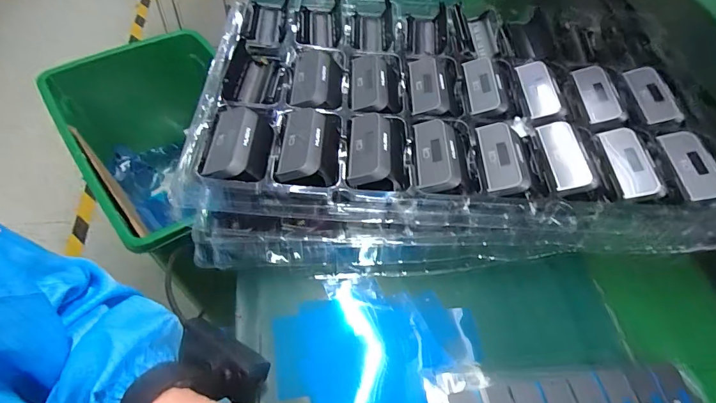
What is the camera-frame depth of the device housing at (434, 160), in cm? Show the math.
Edge pixels: (435, 119), (440, 191)
Physical size across the view ≈ 6.3 cm
Apparent size = sqrt((440 - 435)^2 + (191 - 119)^2) = 72 px
Focal length ≈ 400 px
Distance = focal length * physical size / apparent size = 400 * 6.3 / 72 = 35.0 cm
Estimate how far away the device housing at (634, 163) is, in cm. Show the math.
Edge pixels: (617, 128), (646, 197)
Physical size across the view ≈ 6.6 cm
Apparent size = sqrt((646 - 617)^2 + (197 - 128)^2) = 75 px
Distance = focal length * physical size / apparent size = 400 * 6.6 / 75 = 35.2 cm
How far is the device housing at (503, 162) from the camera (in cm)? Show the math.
Edge pixels: (497, 122), (510, 194)
Physical size across the view ≈ 6.4 cm
Apparent size = sqrt((510 - 497)^2 + (194 - 122)^2) = 73 px
Distance = focal length * physical size / apparent size = 400 * 6.4 / 73 = 35.1 cm
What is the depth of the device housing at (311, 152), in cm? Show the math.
Edge pixels: (307, 108), (307, 185)
Physical size across the view ≈ 6.6 cm
Apparent size = 185 - 108 = 77 px
Distance = focal length * physical size / apparent size = 400 * 6.6 / 77 = 34.3 cm
